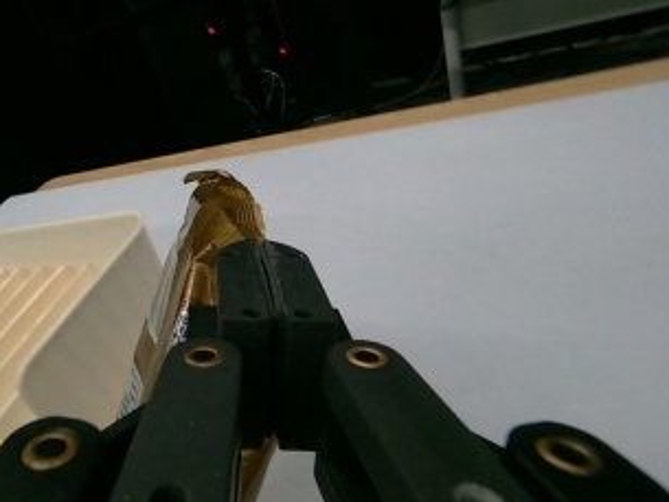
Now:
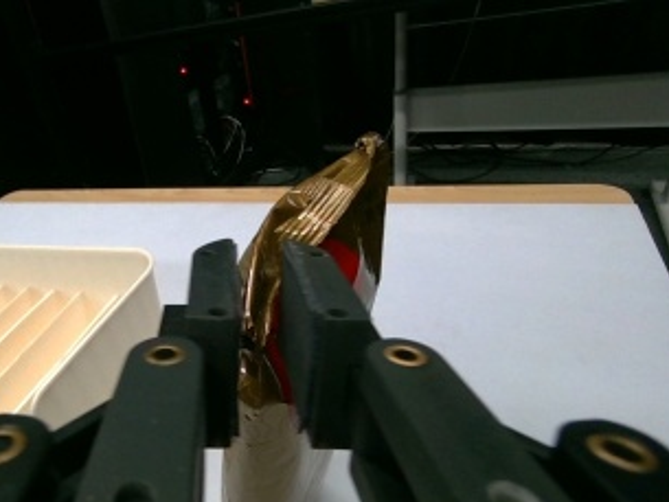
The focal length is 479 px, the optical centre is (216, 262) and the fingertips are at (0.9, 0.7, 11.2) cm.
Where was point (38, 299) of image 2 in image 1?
[51, 275]
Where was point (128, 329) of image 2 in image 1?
[122, 292]
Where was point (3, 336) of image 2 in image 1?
[22, 315]
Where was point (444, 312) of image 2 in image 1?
[480, 231]
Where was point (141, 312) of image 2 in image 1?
[136, 273]
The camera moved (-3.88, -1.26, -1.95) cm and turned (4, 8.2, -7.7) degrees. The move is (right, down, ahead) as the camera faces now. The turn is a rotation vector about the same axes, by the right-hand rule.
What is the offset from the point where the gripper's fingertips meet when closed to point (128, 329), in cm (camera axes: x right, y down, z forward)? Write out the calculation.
In image 1: (122, 292)
Lens distortion: small
With the camera's turn undone = (122, 292) rotated by (-4, -8.2, 7.7) degrees = (42, 309)
Shift in x = 42 - 128 = -86 px
Pixels from centre = 42 - 216 = -174 px
Depth = (focal length · move right - pixels from centre · move ahead) / shift = (479 · (-3.88) - (-174) · (-1.95)) / (-86) = (-1858.52 - 339.3) / (-86) = -2197.82 / (-86) = 25.6 cm
Right of the camera = (x - centre x) · depth / focal length = (128 - 216) · 25.6 / 479 = -4.7 cm
Down from the camera = (y - centre y) · depth / focal length = (329 - 262) · 25.6 / 479 = 3.6 cm
Offset = (right, down, depth) - fingertips = (-4.7, 3.6, 25.6) - (0.9, 0.7, 11.2) = (-5.6, 2.9, 14.4) cm
Would closing now pinch that exact spot? no
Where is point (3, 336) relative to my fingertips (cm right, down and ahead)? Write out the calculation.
In image 1: (22, 315)
Lens distortion: small
With the camera's turn undone = (22, 315) rotated by (-4, -8.2, 7.7) degrees = (-74, 321)
Shift in x = -74 - 3 = -77 px
Pixels from centre = -74 - 216 = -290 px
Depth = (focal length · move right - pixels from centre · move ahead) / shift = (479 · (-3.88) - (-290) · (-1.95)) / (-77) = (-1858.52 - 565.5) / (-77) = -2424.02 / (-77) = 31.5 cm
Right of the camera = (x - centre x) · depth / focal length = (3 - 216) · 31.5 / 479 = -14.0 cm
Down from the camera = (y - centre y) · depth / focal length = (336 - 262) · 31.5 / 479 = 4.9 cm
Offset = (right, down, depth) - fingertips = (-14.0, 4.9, 31.5) - (0.9, 0.7, 11.2) = (-14.9, 4.2, 20.3) cm
Would closing now pinch that exact spot? no
